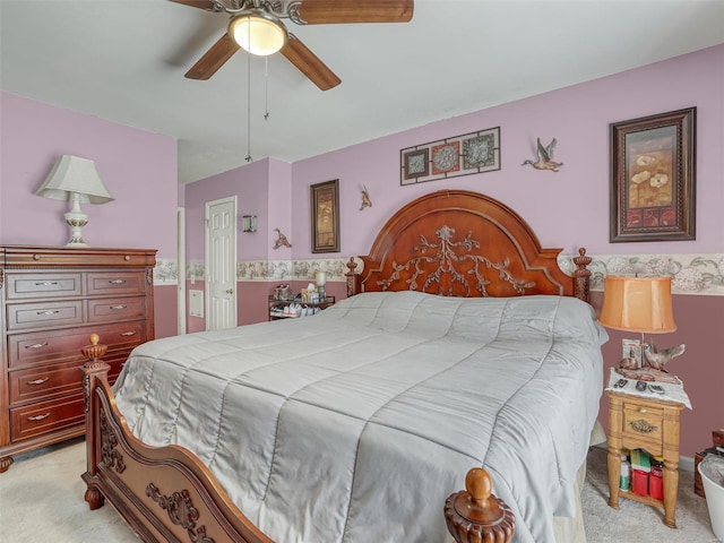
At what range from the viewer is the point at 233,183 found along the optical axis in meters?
4.67

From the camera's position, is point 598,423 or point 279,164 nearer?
point 598,423

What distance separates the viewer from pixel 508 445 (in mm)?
907

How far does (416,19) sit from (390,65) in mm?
436

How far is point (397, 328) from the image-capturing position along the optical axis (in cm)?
257

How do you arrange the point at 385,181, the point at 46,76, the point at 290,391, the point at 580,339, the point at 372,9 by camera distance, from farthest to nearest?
the point at 385,181 → the point at 46,76 → the point at 580,339 → the point at 372,9 → the point at 290,391

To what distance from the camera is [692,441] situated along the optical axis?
7.18 ft

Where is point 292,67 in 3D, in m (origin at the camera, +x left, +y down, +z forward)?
(0.45, -1.31, 2.33)

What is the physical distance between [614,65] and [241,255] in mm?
3995

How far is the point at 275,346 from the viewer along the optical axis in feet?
6.23

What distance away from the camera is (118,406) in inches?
69.0

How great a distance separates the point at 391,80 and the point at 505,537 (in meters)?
2.62

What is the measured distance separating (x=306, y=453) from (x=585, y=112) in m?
2.80

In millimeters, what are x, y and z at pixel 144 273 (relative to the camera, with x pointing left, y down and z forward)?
(1750, 14, 2912)

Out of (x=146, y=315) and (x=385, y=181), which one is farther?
(x=385, y=181)

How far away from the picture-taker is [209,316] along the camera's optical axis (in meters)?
4.96

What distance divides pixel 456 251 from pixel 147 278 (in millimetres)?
2529

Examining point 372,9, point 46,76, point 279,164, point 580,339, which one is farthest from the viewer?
point 279,164

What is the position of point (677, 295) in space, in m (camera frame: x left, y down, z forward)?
(-1.92, 0.15, 2.20)

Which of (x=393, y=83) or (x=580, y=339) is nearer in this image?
(x=580, y=339)

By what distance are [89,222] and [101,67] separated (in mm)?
1347

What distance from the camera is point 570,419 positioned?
1.27 metres

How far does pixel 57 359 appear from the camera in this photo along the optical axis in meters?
2.46
